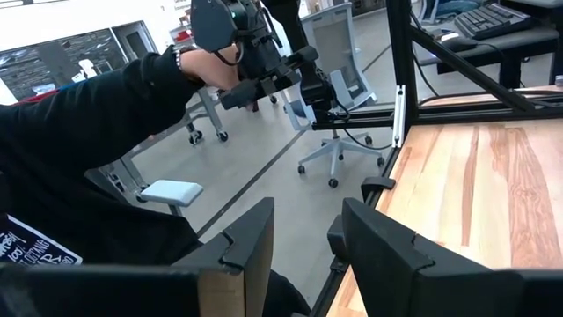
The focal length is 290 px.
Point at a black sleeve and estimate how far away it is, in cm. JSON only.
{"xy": [79, 128], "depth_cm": 42.0}
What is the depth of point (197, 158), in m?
3.453
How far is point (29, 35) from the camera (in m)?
3.773
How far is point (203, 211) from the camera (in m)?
2.356
